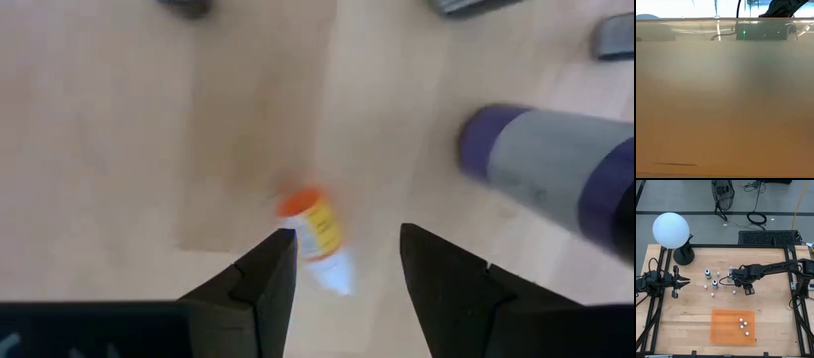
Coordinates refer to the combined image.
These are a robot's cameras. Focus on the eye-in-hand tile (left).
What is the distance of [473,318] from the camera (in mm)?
65

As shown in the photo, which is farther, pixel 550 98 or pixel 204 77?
pixel 550 98

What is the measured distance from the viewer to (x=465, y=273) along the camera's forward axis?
7.0 centimetres

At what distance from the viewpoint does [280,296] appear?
79 millimetres

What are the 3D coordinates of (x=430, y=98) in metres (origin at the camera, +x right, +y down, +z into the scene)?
(0.042, -0.031, 0.120)

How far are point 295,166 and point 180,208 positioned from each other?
0.148ft

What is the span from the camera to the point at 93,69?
101mm

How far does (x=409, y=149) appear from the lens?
0.408 feet

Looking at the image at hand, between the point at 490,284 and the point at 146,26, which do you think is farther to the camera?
the point at 146,26

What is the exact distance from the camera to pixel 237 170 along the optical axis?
11.6cm

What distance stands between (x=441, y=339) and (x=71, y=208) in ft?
0.410

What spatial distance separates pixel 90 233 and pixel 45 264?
0.066ft

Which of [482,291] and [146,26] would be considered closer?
[482,291]

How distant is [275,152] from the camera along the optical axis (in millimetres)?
117

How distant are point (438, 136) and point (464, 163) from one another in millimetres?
16

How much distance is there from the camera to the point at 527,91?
125mm

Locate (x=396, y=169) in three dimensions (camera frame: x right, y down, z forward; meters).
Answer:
(0.030, -0.004, 0.126)
